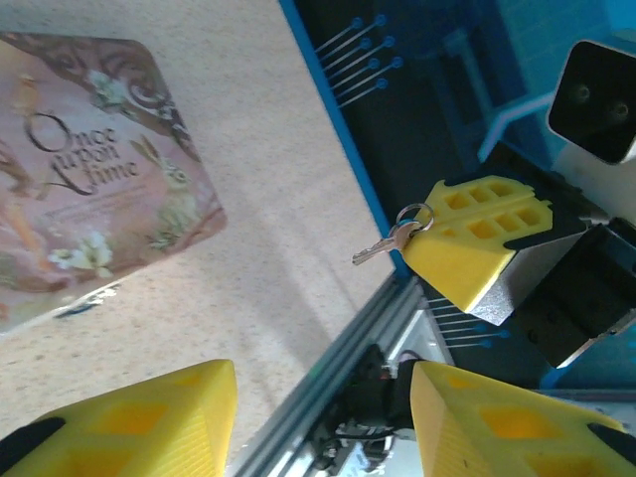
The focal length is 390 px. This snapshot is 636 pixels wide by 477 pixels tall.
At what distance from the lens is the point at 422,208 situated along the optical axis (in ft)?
0.54

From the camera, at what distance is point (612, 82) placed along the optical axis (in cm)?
15.2

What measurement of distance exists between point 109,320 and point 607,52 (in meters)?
0.38

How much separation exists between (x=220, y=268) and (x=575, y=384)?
666 mm

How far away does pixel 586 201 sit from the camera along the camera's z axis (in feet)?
0.57

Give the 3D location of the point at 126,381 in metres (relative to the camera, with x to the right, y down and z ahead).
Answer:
(-0.166, 0.124, 0.333)

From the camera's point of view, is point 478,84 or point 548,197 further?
point 478,84

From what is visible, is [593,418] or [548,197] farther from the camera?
[548,197]

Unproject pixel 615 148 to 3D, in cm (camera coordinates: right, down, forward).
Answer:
(12.2, -3.7, 15.7)

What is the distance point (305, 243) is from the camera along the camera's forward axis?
21.99 inches

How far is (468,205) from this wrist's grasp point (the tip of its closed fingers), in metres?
0.11

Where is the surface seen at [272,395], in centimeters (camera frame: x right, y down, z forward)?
(-5.2, 18.2, 44.8)

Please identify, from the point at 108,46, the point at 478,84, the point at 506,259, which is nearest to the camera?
the point at 506,259

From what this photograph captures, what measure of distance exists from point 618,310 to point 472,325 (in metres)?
0.64

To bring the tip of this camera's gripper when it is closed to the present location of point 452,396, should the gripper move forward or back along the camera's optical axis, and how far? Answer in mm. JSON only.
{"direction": "back", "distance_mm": 22}

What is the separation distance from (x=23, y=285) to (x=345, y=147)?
1.904ft

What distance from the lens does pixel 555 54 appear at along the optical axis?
542mm

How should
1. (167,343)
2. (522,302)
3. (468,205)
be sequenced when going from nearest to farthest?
(468,205) → (522,302) → (167,343)

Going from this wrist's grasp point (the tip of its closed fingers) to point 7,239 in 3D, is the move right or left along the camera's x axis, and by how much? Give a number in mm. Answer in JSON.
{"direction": "left", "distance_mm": 183}

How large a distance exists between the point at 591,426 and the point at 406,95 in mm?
678

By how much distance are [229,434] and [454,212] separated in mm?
121

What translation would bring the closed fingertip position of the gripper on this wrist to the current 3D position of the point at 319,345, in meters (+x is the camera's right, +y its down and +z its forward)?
(0.001, 0.112, 0.436)

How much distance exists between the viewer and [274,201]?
53.1 cm

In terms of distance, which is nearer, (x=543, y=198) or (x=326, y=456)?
(x=543, y=198)

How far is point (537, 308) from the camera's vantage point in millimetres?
186

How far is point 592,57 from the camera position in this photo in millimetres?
155

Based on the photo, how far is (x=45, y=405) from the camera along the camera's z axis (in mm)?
288
